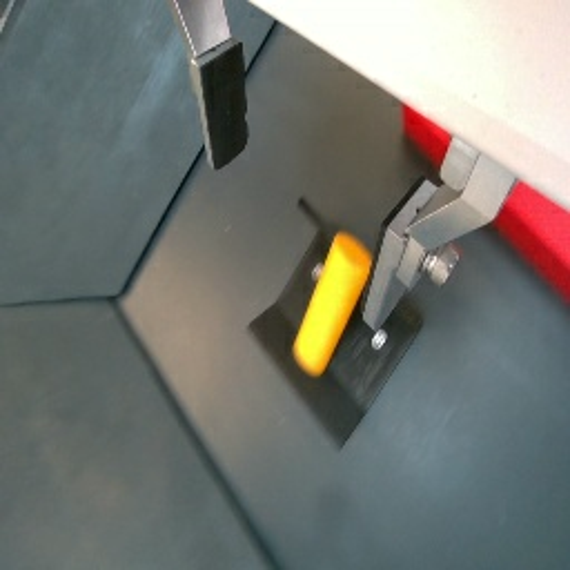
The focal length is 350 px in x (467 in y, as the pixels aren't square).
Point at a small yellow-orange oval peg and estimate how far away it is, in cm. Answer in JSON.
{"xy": [344, 277], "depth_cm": 26.5}
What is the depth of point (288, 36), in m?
0.39
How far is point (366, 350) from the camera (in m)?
0.32
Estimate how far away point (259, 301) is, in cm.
37.5
